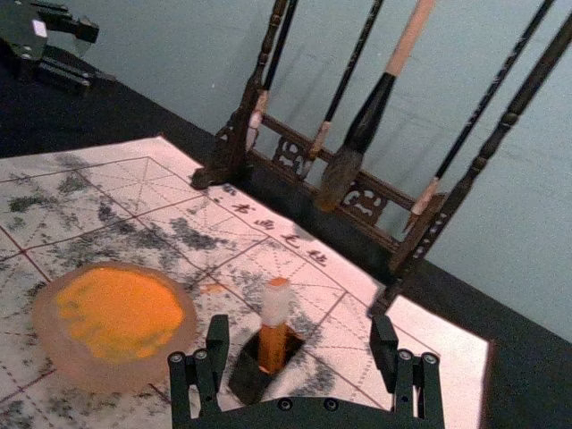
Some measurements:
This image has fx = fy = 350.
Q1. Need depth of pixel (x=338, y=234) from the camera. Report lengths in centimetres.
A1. 45.1 centimetres

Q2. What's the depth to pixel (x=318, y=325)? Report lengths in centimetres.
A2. 30.2 centimetres

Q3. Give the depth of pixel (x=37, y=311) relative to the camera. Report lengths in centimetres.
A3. 21.7 centimetres

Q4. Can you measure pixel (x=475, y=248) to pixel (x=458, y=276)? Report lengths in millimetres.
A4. 45 millimetres

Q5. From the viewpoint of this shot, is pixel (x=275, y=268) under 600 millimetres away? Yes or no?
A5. yes

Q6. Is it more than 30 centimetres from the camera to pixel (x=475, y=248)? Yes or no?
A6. yes

